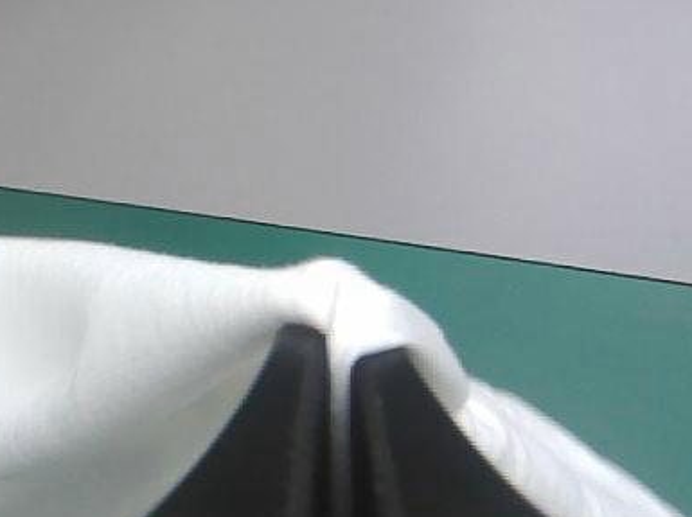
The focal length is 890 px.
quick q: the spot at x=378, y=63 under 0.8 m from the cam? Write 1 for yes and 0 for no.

0

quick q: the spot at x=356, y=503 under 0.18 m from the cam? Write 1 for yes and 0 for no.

1

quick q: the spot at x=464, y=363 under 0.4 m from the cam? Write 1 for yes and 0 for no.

0

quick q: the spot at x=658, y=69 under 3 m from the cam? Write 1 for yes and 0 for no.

1

